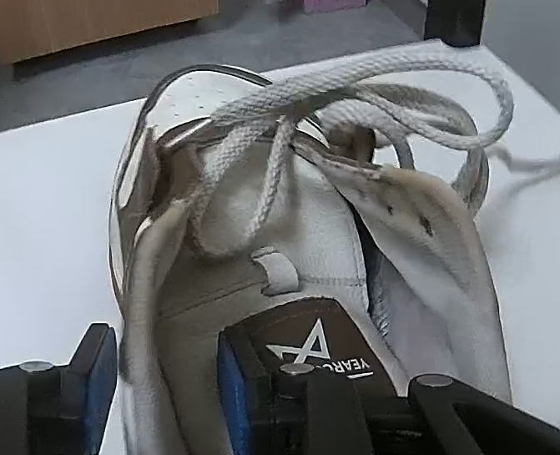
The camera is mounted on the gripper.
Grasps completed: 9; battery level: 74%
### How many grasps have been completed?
9 grasps

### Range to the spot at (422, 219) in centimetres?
15.0 centimetres.

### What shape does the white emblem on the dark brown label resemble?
The emblem resembles an angular, stylised star.

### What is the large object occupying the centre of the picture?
A white sneaker

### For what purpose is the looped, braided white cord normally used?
Fastening a shoe

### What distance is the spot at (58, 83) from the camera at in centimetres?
98.9 centimetres.

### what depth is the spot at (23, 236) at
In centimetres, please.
26.8 centimetres.

